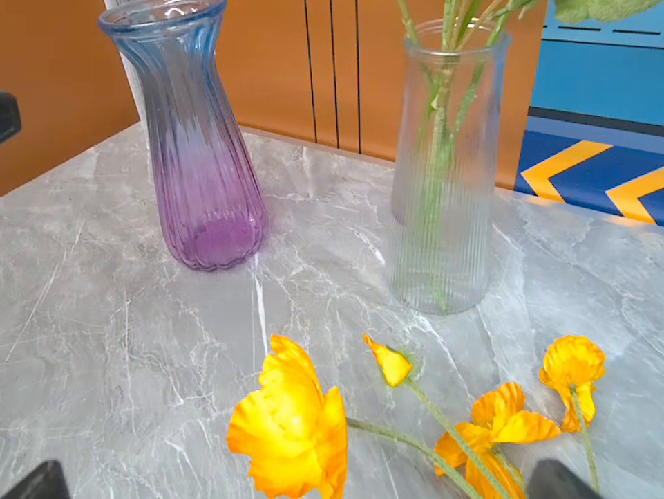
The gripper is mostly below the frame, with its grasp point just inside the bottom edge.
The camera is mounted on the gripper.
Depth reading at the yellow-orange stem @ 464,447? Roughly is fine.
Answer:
270 mm
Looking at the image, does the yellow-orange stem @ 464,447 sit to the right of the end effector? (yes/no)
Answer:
yes
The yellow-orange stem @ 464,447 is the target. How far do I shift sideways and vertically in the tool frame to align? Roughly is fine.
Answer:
right 99 mm, down 146 mm
